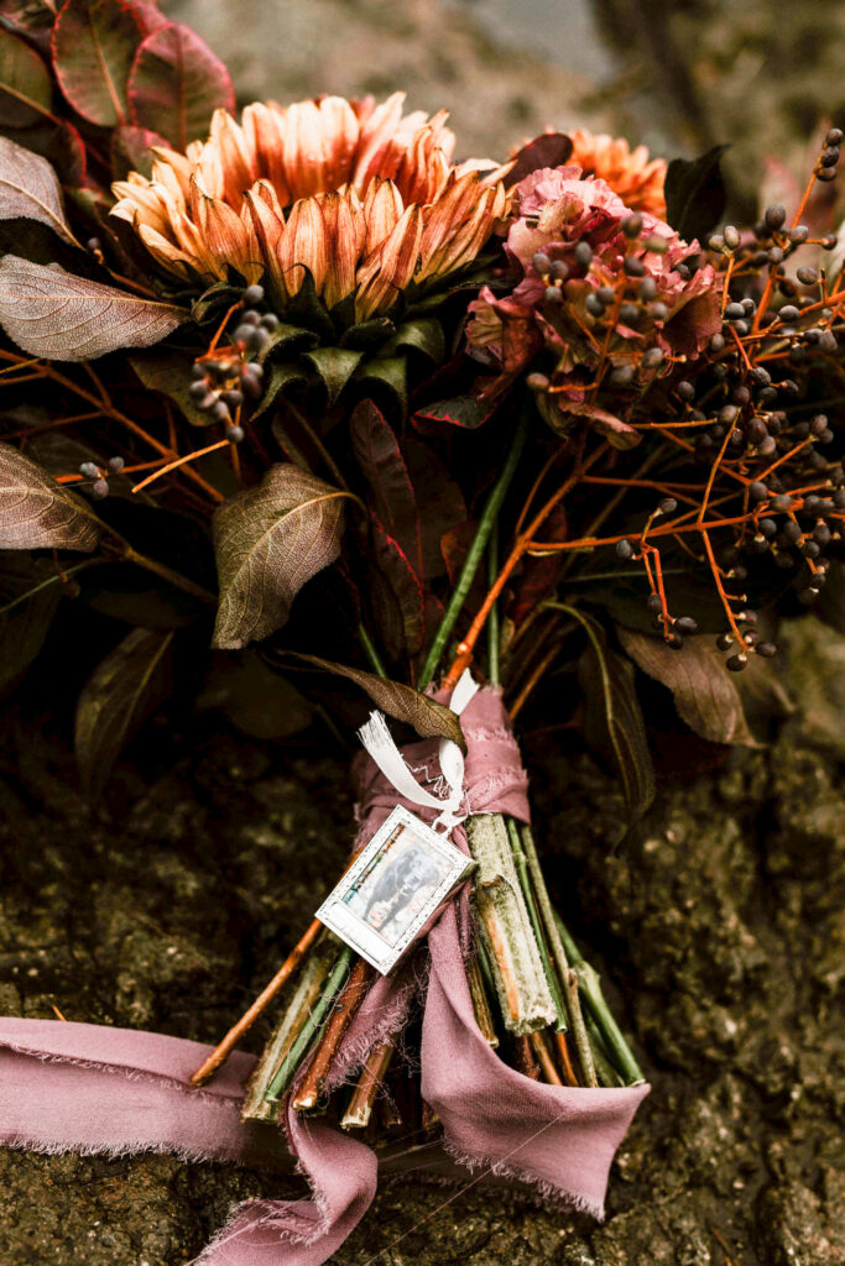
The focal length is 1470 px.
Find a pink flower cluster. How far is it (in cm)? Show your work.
Pixel: (591, 288)
Edges: (485, 286), (719, 317)
Size in the image = sqrt((719 - 485)**2 + (317 - 286)**2) = 236 px
Actual size ~ 5.4 cm
Depth = focal length * actual size / size in the image = 1470 * 5.4 / 236 = 33.6 cm
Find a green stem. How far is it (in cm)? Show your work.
Pixel: (475, 549)
Edges: (422, 689), (531, 403)
Size in the image = sqrt((531 - 422)**2 + (689 - 403)**2) = 306 px
Actual size ~ 7.6 cm
Depth = focal length * actual size / size in the image = 1470 * 7.6 / 306 = 36.5 cm
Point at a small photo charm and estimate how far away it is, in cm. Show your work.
Pixel: (392, 889)
Edges: (351, 946), (436, 832)
Size in the image = sqrt((436 - 351)**2 + (946 - 832)**2) = 142 px
Actual size ~ 3.3 cm
Depth = focal length * actual size / size in the image = 1470 * 3.3 / 142 = 34.2 cm
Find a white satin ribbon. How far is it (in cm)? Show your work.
Pixel: (406, 775)
Edges: (382, 713), (443, 830)
Size in the image = sqrt((443 - 382)**2 + (830 - 713)**2) = 132 px
Actual size ~ 3.1 cm
Depth = focal length * actual size / size in the image = 1470 * 3.1 / 132 = 34.5 cm
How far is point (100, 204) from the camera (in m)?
0.38
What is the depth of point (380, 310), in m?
0.35
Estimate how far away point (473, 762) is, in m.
0.36
